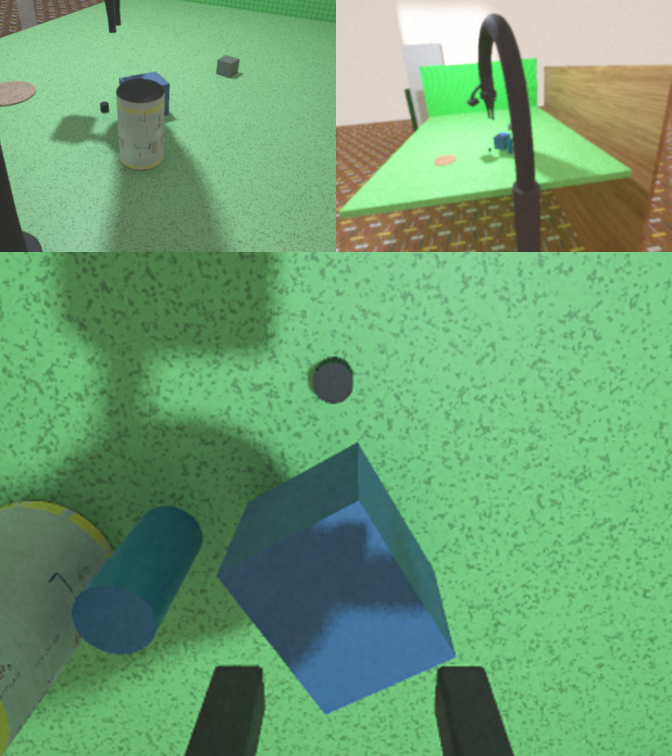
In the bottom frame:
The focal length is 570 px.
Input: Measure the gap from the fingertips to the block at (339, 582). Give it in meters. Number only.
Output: 0.096
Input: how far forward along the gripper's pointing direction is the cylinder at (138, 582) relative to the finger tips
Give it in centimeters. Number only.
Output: 9.4
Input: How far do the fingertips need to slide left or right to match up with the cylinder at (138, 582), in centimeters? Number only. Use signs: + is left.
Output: 7.6
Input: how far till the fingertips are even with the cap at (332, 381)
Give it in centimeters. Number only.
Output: 13.9
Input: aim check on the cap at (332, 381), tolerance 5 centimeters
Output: Yes
